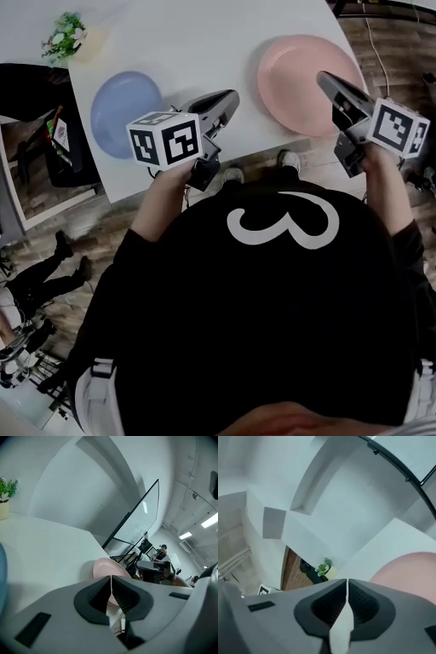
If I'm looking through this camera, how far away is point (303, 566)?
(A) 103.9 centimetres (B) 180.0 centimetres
(A)
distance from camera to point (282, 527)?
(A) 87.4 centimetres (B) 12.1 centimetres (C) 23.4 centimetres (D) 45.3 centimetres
(A)
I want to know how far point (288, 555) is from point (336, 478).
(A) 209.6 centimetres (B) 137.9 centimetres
(B)
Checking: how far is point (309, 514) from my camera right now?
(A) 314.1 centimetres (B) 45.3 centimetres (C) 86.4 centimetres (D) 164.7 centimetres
(C)
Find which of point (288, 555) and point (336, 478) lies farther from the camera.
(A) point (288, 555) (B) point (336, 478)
(A)
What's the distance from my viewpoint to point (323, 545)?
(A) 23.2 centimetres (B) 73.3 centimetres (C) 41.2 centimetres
(B)
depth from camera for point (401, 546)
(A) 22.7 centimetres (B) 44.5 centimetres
(A)
